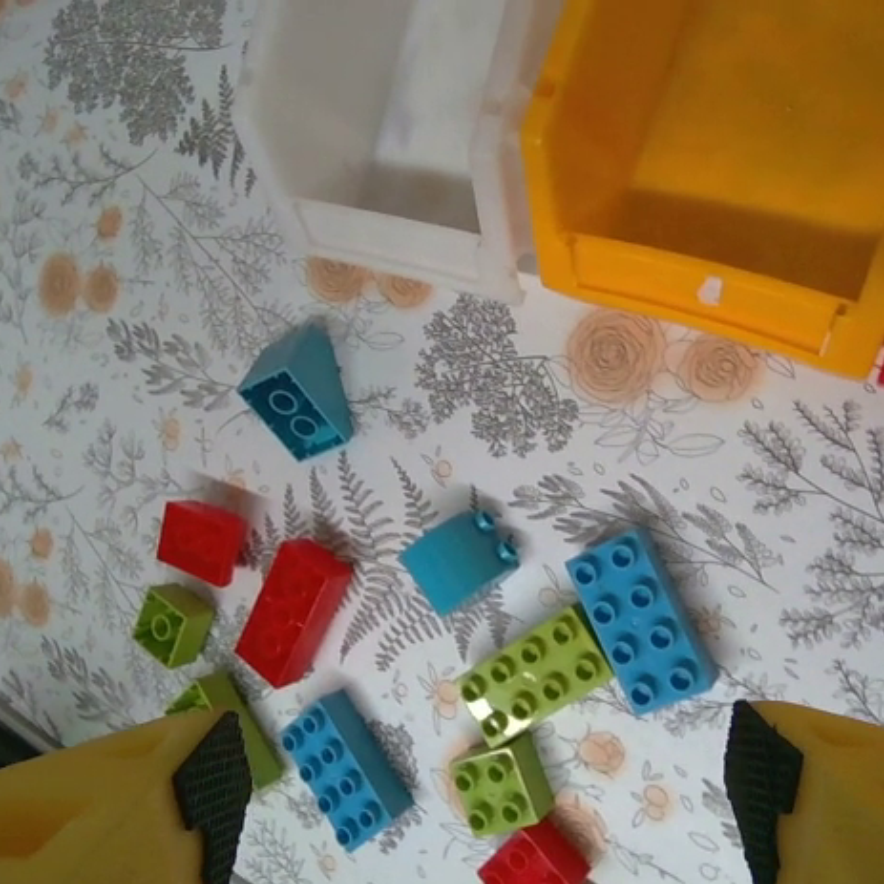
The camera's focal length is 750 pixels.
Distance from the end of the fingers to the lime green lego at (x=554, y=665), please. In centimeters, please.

The lime green lego at (x=554, y=665) is 20.5 cm away.

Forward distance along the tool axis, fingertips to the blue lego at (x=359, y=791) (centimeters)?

16.8 cm from the fingertips.

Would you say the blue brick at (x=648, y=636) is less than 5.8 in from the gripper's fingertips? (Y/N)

N

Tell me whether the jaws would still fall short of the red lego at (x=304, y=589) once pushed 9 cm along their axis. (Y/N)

Y

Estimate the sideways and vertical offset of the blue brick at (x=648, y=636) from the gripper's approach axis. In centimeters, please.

The sideways and vertical offset from the gripper's axis to the blue brick at (x=648, y=636) is 6.2 cm to the right and 10.2 cm down.

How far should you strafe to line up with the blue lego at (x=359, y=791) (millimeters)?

Estimate: 52 mm to the left.

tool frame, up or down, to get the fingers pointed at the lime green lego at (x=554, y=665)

In the gripper's frame, the vertical direction toward the lime green lego at (x=554, y=665) is down.

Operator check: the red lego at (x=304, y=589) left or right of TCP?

Hmm, left.

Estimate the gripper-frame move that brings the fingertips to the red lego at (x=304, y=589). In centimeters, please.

The hand-frame displacement from the fingertips to the red lego at (x=304, y=589) is 8.0 cm to the left, 13.1 cm down and 21.9 cm forward.

